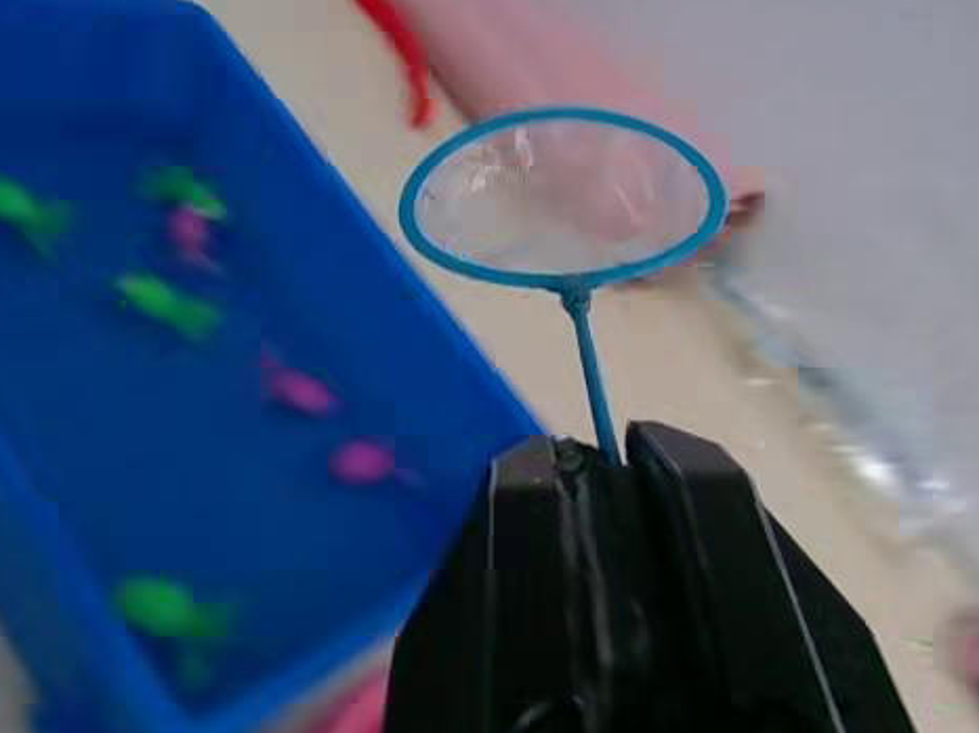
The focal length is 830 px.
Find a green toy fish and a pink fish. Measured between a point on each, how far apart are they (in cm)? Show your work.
Green toy fish: at (40, 221), depth ≈ 30.6 cm
Pink fish: at (288, 385), depth ≈ 32.7 cm
Offset across the image ≈ 10.6 cm
Depth offset = 32.7 − 30.6 = 2.1 cm
Straight-line distance = √(offset across the image² + depth offset²) = √(10.6² + 2.1²) = 10.8 cm
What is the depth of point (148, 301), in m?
0.31
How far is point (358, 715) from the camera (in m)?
0.22
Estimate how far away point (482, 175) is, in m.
0.20
